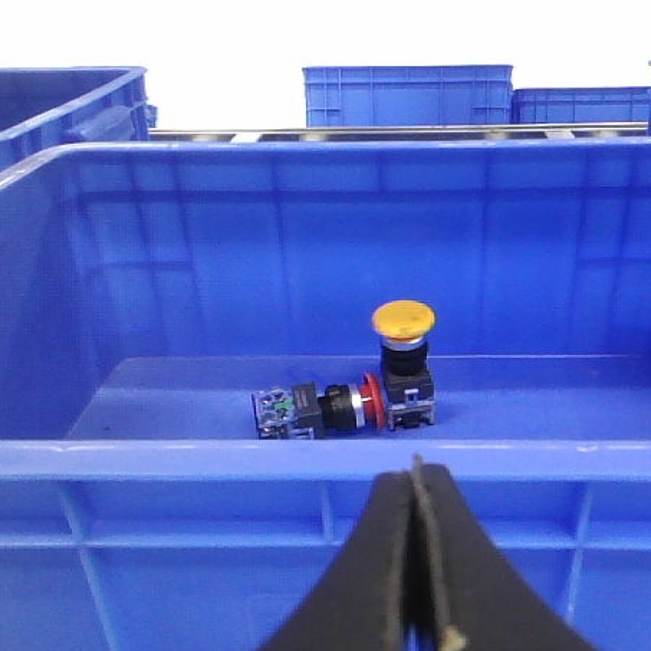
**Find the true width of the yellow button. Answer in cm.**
3.7 cm

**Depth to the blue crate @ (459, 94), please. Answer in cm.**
136.0 cm

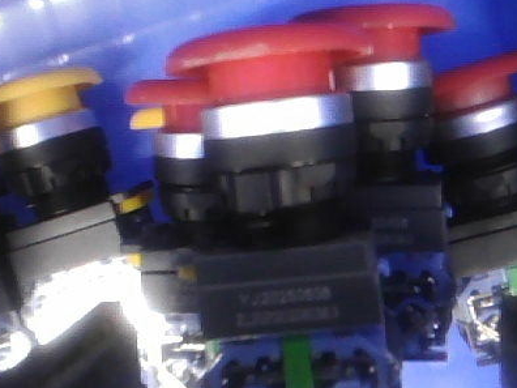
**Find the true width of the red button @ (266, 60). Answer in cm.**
1.2 cm

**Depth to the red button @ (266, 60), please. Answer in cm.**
10.3 cm

